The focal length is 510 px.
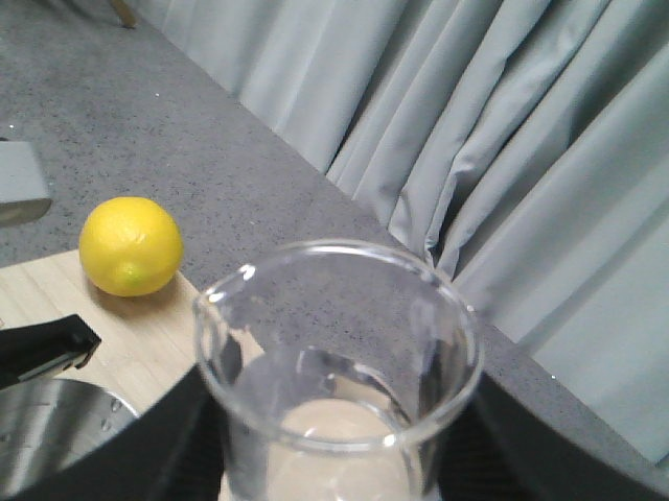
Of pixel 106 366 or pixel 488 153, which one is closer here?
pixel 106 366

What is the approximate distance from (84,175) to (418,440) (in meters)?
0.47

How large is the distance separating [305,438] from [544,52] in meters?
0.55

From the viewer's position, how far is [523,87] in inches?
21.19

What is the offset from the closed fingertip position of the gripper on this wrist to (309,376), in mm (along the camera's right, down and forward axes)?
(-9, 9, 35)

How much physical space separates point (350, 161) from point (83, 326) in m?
0.50

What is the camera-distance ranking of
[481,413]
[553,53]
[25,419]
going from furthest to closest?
[553,53]
[25,419]
[481,413]

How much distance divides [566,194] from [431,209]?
153mm

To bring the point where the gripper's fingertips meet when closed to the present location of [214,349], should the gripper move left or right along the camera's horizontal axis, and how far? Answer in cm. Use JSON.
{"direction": "left", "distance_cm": 2.6}

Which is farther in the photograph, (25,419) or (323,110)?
(323,110)

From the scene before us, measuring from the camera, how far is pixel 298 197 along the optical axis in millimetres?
639

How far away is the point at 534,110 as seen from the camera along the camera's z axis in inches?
21.68

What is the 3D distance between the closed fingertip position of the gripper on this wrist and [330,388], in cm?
3.6

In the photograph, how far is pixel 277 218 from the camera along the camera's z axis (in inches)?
22.89

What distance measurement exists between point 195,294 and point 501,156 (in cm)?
36.7

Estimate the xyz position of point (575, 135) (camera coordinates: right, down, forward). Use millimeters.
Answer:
(253, -111, 551)

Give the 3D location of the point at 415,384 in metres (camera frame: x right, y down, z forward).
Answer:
(0.022, 0.041, 0.145)

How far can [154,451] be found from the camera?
0.07 metres

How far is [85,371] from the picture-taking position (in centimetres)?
31.2

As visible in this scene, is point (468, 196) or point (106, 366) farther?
point (468, 196)

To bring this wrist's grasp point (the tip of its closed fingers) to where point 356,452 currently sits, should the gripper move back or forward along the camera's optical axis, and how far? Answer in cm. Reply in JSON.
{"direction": "back", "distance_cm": 3.5}

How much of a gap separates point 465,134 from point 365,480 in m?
0.54

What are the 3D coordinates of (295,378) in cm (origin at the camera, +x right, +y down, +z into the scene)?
(-1.2, 4.1, 14.9)

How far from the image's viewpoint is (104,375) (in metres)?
0.32

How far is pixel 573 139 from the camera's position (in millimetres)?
554

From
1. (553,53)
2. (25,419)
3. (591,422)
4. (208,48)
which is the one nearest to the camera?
(25,419)

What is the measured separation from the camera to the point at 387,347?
154 millimetres
